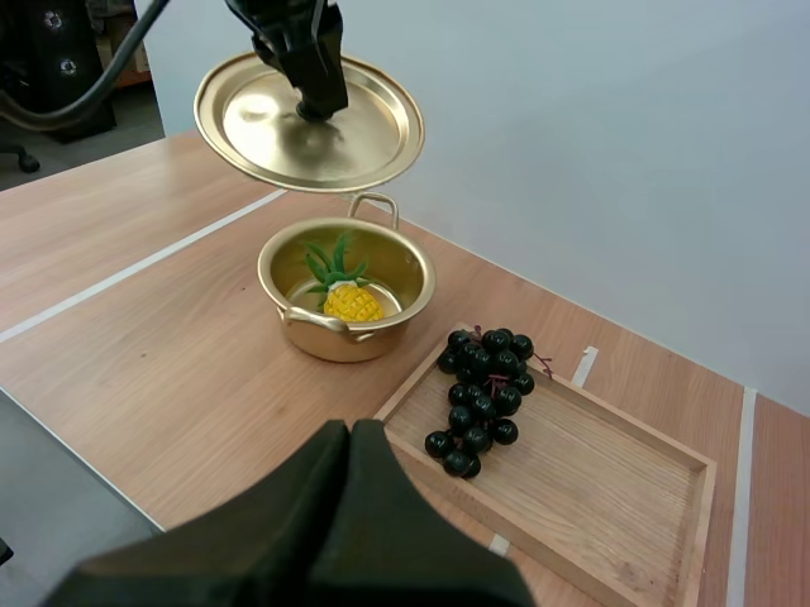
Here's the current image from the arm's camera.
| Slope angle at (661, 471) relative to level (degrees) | 1° |
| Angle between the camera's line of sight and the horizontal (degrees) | 42° |
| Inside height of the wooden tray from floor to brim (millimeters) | 16mm |
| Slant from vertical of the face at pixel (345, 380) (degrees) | 90° |
